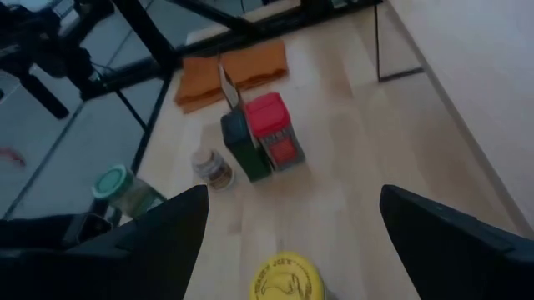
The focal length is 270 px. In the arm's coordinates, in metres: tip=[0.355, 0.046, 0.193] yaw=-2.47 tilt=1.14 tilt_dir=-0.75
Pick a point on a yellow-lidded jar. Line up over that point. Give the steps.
Yellow-lidded jar: at (288, 275)
Where the gripper would land: below the image
Error right in the image ≈ -0.026 m
Error up in the image ≈ 0.001 m
Image right, in the arm's axes = (cos(yaw), sin(yaw)) = (cos(-2.47), sin(-2.47)) = (-0.783, -0.622)
Image up, in the arm's axes = (-sin(yaw), cos(yaw)) = (0.622, -0.783)
Move = error right × image right + error up × image up = -0.026 × (-0.783, -0.622) + 0.001 × (0.622, -0.783) = (0.021, 0.015) m
New position = tip + move = (0.355, 0.046) + (0.021, 0.015) = (0.376, 0.061) m
Distance to move = √(0.021² + 0.015²) = 0.026 m
Already lined up (within 0.02 m)? 0.026 ≥ 0.02, so no
